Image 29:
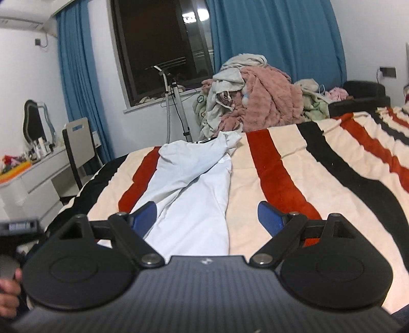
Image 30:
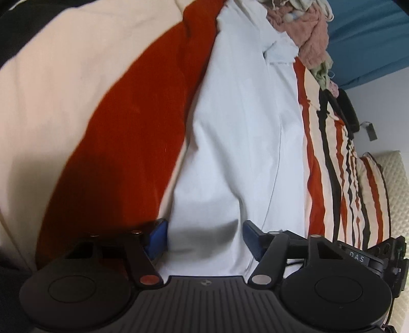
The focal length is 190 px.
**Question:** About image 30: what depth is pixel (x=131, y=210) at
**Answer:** The camera is 14.2 cm from pixel (x=131, y=210).

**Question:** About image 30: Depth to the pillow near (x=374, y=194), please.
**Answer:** The depth is 104.0 cm.

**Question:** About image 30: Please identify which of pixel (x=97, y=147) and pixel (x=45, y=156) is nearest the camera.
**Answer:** Pixel (x=45, y=156), by the look of it.

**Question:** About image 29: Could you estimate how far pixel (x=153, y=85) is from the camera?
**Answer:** The camera is 185.0 cm from pixel (x=153, y=85).

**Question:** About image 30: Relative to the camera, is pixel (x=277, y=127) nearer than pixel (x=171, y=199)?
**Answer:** nope

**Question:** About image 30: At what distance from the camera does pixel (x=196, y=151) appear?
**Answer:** Looks like 17.6 cm.

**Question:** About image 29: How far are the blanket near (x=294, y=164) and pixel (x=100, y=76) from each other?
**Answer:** Roughly 209.0 cm.

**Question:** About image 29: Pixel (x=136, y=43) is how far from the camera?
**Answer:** Approximately 167.3 cm.

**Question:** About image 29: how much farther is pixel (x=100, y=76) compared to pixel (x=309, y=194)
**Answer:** By about 132.8 cm.

